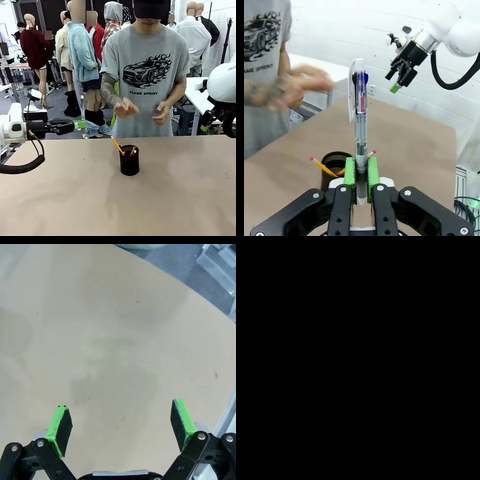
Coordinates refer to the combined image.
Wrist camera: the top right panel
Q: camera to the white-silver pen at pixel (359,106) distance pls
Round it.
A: 12 cm.
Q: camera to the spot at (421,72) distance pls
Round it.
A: 167 cm.
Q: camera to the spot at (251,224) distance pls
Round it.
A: 29 cm.
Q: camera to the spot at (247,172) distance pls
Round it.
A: 40 cm.
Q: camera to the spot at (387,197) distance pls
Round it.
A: 9 cm.
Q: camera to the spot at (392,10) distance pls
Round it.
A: 151 cm.
